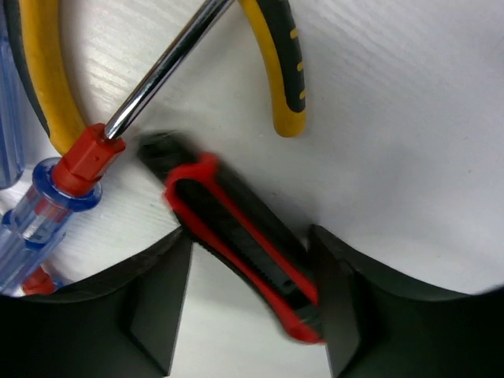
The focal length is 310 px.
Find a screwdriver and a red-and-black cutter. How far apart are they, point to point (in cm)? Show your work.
Screwdriver: pixel (47, 205), depth ~ 10.9 cm
Red-and-black cutter: pixel (237, 237), depth ~ 12.7 cm
Offset in the image plane ~ 6.8 cm
Depth offset = 12.7 - 10.9 = 1.8 cm
Total distance = sqrt(offset in the image plane**2 + depth offset**2) = sqrt(6.8**2 + 1.8**2) = 7.0 cm
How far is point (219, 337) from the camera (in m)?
0.204
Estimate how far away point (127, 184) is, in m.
0.133
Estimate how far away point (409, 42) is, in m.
0.099
